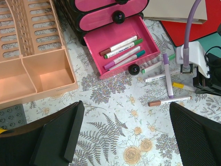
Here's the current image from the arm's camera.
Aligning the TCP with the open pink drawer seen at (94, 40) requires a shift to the left.
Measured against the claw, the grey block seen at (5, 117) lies left.
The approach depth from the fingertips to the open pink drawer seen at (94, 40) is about eleven inches.
